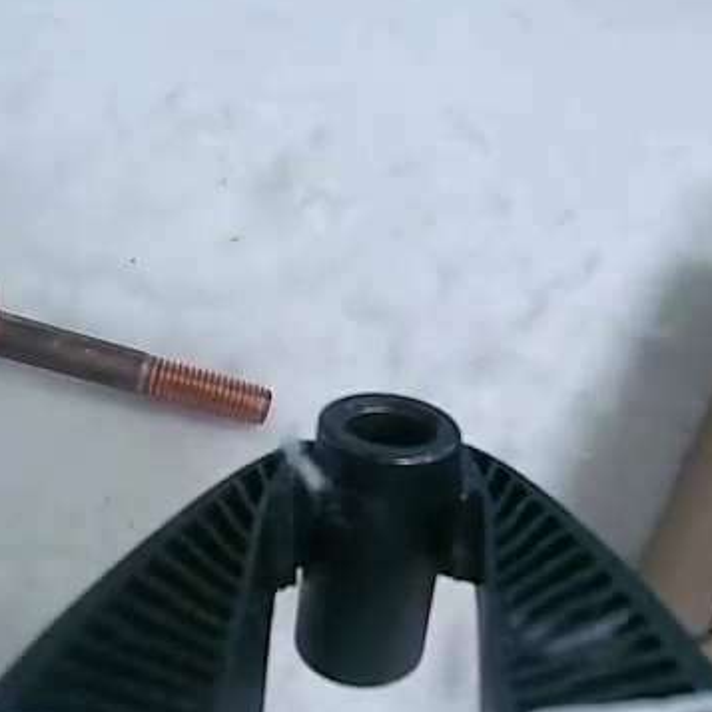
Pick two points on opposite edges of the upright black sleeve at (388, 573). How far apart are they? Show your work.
Physical size ~ 4.2 cm
Endpoints: (381, 395), (393, 680)
Size in pixels = sqrt((393 - 381)**2 + (680 - 395)**2) = 285 px
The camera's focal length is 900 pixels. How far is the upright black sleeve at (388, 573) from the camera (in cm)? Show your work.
Distance = focal length * physical size / size in pixels = 900 * 4.2 / 285 = 13.3 cm
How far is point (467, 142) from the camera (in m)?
0.273
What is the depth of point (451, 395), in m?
0.227
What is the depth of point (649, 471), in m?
0.230
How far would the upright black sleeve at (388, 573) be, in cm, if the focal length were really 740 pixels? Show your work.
Distance = focal length * physical size / size in pixels = 740 * 4.2 / 285 = 10.9 cm
